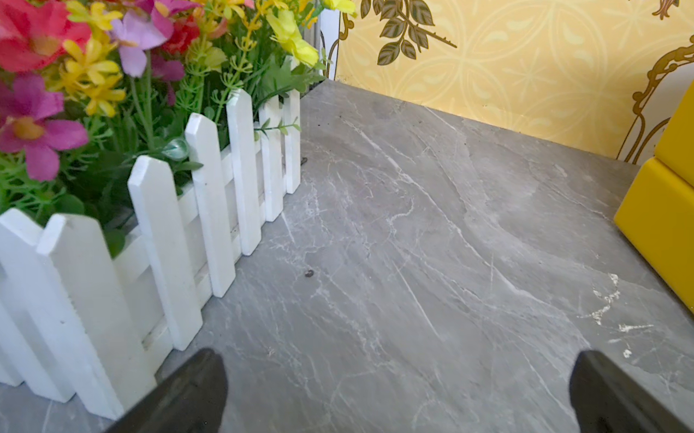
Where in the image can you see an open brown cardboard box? Not in this picture.
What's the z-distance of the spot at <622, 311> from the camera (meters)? 0.267
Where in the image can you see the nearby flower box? <149, 241>
